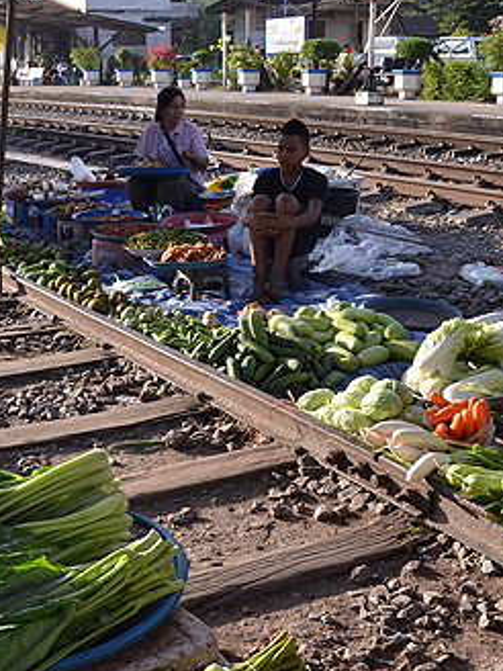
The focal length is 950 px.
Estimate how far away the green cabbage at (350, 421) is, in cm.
473.0
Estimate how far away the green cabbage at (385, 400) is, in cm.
473.0
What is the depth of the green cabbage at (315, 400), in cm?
516.6
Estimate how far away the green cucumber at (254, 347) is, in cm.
562.9
